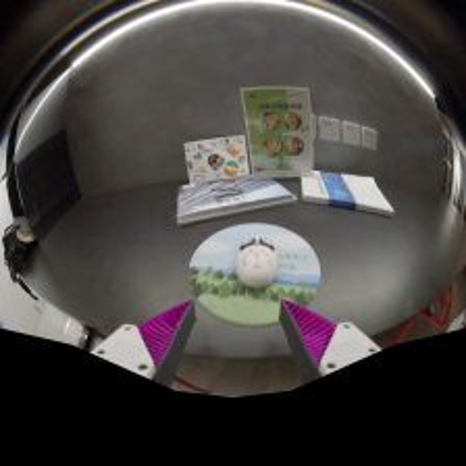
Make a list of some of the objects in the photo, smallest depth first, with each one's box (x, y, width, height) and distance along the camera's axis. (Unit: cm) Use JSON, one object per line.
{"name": "white round figurine", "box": [237, 237, 42, 50], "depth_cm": 25.3}
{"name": "round landscape placemat", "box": [189, 223, 131, 104], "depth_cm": 27.3}
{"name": "white book", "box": [302, 171, 93, 45], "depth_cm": 46.1}
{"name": "white wall socket", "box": [362, 127, 17, 23], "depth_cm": 49.5}
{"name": "striped book", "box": [177, 175, 120, 52], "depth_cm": 49.6}
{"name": "green menu sign", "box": [241, 87, 73, 90], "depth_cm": 49.8}
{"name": "white wall socket", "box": [343, 121, 19, 25], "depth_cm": 51.1}
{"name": "white wall socket", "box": [318, 116, 21, 25], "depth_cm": 51.6}
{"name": "white illustrated card", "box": [185, 135, 65, 50], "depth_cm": 59.3}

